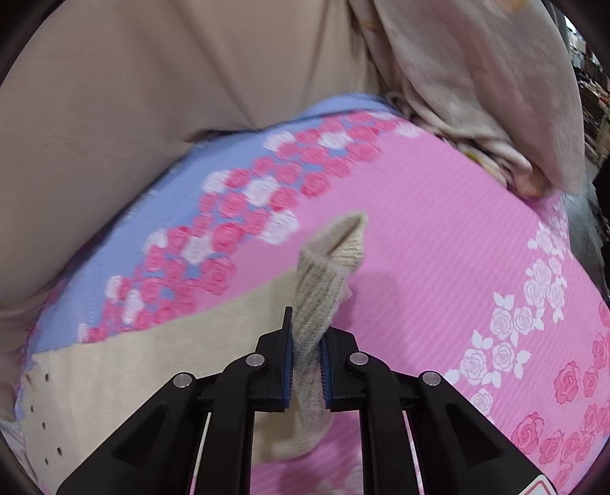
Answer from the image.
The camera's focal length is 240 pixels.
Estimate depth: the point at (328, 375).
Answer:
7.0cm
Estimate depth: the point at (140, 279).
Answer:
20.6cm
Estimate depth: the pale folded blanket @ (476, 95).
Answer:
17.0cm
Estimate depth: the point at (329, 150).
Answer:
23.3cm
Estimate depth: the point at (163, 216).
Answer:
24.0cm
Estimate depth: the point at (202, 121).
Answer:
24.6cm
